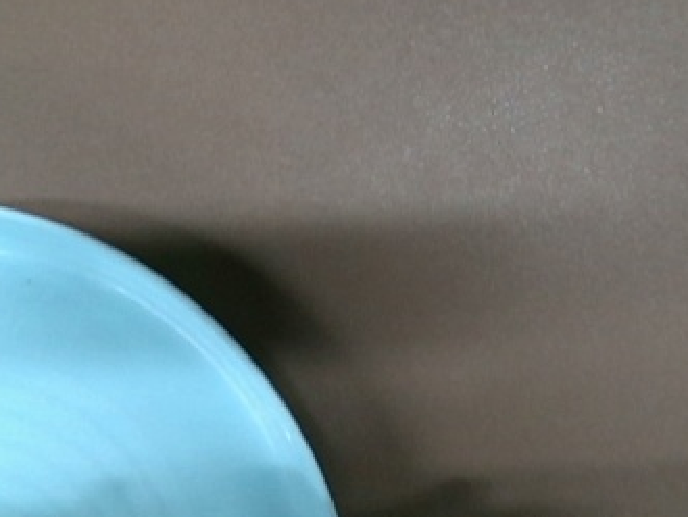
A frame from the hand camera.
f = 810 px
How far back from the lens is the surface at (197, 428)? In centimetres, please. Round it. Digits only.

18

distance from camera to the surface at (497, 399)? In centimetres, please. Round it. Digits only.

18

Give the depth of the surface at (263, 267) relative to the camera. In centimetres, please. Round it. Digits only.

18

Give the 3D distance separating the surface at (263, 267) and the surface at (199, 453). In centimetres, please. Round it. Digits only.

4

Give me the depth of the surface at (415, 294). In centimetres, please. Round it. Digits only.

18

